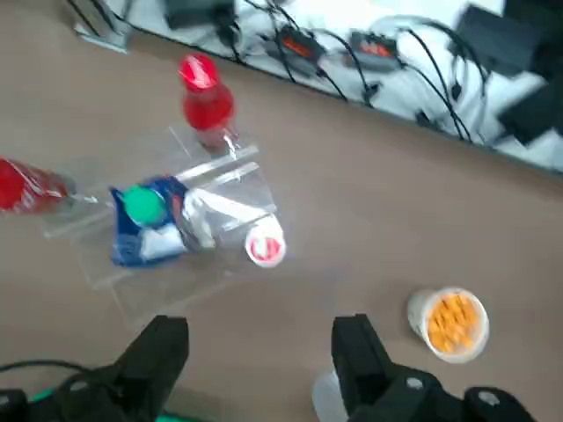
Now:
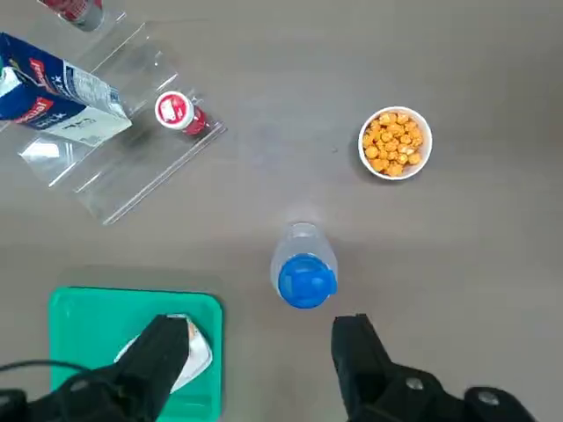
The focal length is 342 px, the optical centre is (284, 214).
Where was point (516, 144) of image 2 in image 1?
[541, 337]
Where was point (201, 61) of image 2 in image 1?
[284, 187]
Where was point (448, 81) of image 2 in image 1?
[496, 267]
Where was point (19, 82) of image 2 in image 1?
[184, 248]
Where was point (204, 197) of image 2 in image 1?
[249, 322]
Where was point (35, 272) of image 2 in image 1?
[21, 365]
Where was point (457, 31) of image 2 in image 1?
[511, 227]
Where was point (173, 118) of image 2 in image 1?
[264, 255]
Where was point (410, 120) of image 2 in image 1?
[469, 302]
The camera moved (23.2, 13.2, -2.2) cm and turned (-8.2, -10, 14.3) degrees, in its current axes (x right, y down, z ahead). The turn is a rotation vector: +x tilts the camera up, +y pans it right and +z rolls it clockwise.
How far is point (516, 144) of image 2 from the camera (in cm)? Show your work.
In image 1: (541, 337)
Lens distortion: small
Without the rotation = (541, 337) rotated by (8.2, 10, -14.3) degrees = (660, 217)
Shift in x = 660 - 516 = 144 px
Pixels from centre = 660 - 284 = 376 px
Depth = (focal length * move right - pixels from centre * move ahead) / shift = (342 * 23.2 - 376 * (-2.2)) / 144 = (7934.4 - (-827.2)) / 144 = 8761.6 / 144 = 60.8 cm
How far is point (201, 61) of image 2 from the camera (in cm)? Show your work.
In image 1: (284, 187)
Lens distortion: small
Without the rotation = (284, 187) rotated by (8.2, 10, -14.3) degrees = (331, 130)
Shift in x = 331 - 201 = 130 px
Pixels from centre = 331 - 284 = 47 px
Depth = (focal length * move right - pixels from centre * move ahead) / shift = (342 * 23.2 - 47 * (-2.2)) / 130 = (7934.4 - (-103.4)) / 130 = 8037.8 / 130 = 61.8 cm
